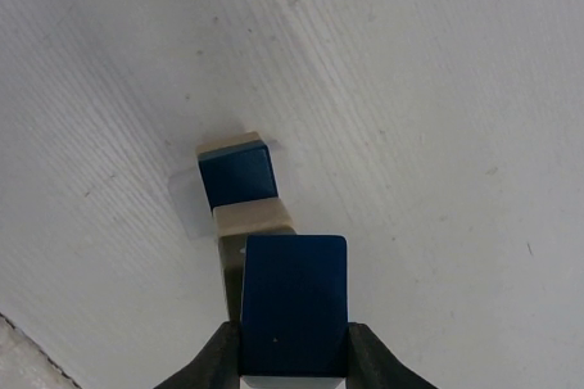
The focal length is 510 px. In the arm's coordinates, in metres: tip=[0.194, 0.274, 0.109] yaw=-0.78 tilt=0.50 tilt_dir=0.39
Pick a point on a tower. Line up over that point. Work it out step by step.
Tower: at (241, 182)
Going straight down, the gripper lands at: (298, 321)
Error right in the image ~ -0.008 m
Error up in the image ~ 0.021 m
Image right, in the arm's axes = (cos(yaw), sin(yaw)) = (cos(-0.78), sin(-0.78)) = (0.711, -0.703)
Image up, in the arm's axes = (-sin(yaw), cos(yaw)) = (0.703, 0.711)
Move = error right * image right + error up * image up = -0.008 * (0.711, -0.703) + 0.021 * (0.703, 0.711) = (0.009, 0.021) m
New position = tip + move = (0.194, 0.274) + (0.009, 0.021) = (0.203, 0.295) m
Length of the move = sqrt(0.009**2 + 0.021**2) = 0.023 m
Lined up already (within 0.02 m)? 0.023 >= 0.02, so no
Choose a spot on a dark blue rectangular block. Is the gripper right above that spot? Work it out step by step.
Dark blue rectangular block: at (293, 301)
Going straight down, the gripper lands at: (298, 321)
Error right in the image ~ -0.001 m
Error up in the image ~ 0.008 m
Image right, in the arm's axes = (cos(yaw), sin(yaw)) = (cos(-0.78), sin(-0.78)) = (0.711, -0.703)
Image up, in the arm's axes = (-sin(yaw), cos(yaw)) = (0.703, 0.711)
Move = error right * image right + error up * image up = -0.001 * (0.711, -0.703) + 0.008 * (0.703, 0.711) = (0.005, 0.006) m
New position = tip + move = (0.194, 0.274) + (0.005, 0.006) = (0.199, 0.280) m
Length of the move = sqrt(0.005**2 + 0.006**2) = 0.008 m
Lined up (within 0.02 m)? 0.008 < 0.02, so yes
